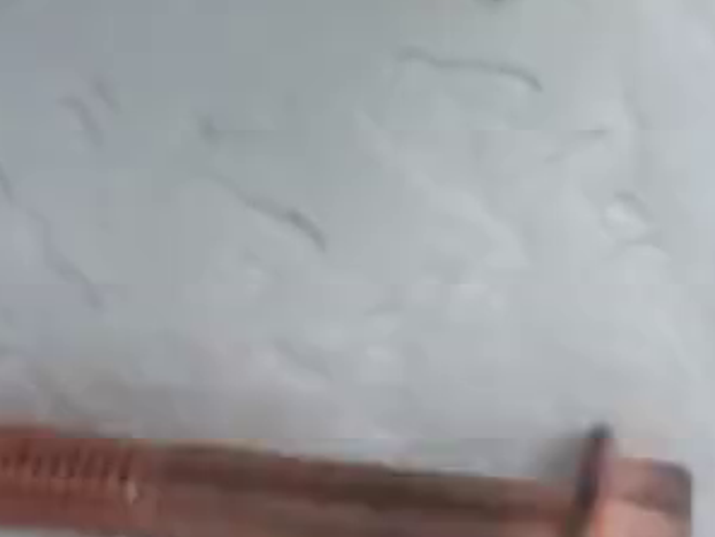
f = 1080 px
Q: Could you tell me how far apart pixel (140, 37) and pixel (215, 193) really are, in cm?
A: Just about 2.8 cm.
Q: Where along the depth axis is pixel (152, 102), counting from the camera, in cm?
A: It's roughly 17.2 cm from the lens.
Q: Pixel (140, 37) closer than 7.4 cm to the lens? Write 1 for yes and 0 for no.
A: 0
